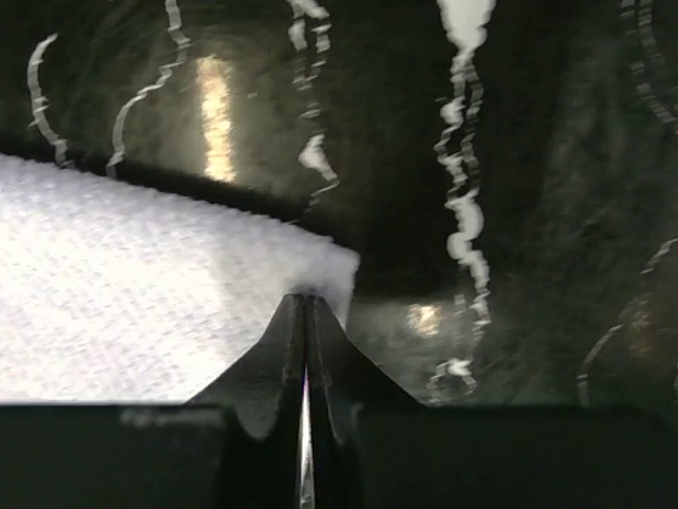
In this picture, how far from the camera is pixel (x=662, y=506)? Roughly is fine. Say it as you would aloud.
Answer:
Thirty-two millimetres.
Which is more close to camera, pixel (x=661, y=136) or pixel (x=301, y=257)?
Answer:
Pixel (x=661, y=136).
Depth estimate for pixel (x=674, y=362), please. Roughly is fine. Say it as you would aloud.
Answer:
One hundred fifty millimetres.
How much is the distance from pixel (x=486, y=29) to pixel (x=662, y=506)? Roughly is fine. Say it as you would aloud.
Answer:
One hundred twelve millimetres.
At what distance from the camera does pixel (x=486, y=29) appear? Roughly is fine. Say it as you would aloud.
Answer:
One hundred twenty-three millimetres.
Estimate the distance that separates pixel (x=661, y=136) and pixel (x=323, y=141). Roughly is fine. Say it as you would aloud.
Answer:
Seventy-seven millimetres.
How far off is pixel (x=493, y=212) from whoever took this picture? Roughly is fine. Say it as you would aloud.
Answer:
One hundred forty millimetres.
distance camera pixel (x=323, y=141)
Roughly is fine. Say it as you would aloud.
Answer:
One hundred thirty-nine millimetres.
